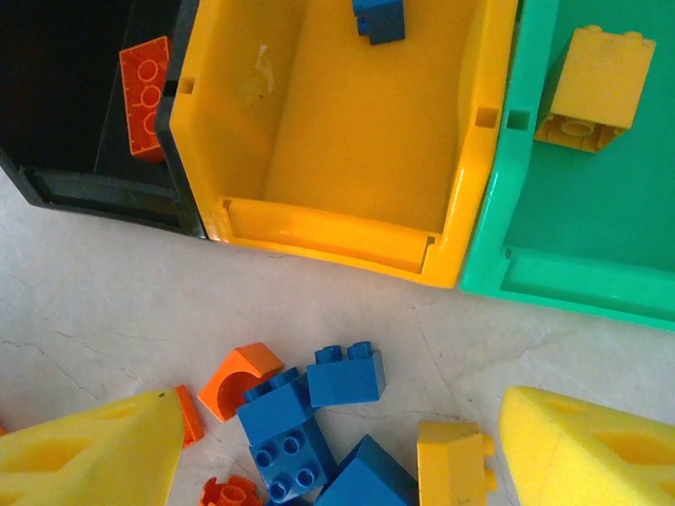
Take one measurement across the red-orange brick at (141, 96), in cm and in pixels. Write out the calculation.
Physical size ≈ 6.7 cm
Edges: (138, 157), (145, 43)
Size in the image = sqrt((145 - 138)^2 + (157 - 43)^2) = 114 px
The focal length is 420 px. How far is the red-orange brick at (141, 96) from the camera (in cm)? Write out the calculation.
Distance = focal length * physical size / size in the image = 420 * 6.7 / 114 = 24.7 cm
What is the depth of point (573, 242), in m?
0.198
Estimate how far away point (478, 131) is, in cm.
13.7
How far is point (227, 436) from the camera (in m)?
0.231
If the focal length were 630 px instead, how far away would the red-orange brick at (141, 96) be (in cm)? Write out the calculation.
Distance = focal length * physical size / size in the image = 630 * 6.7 / 114 = 37.0 cm
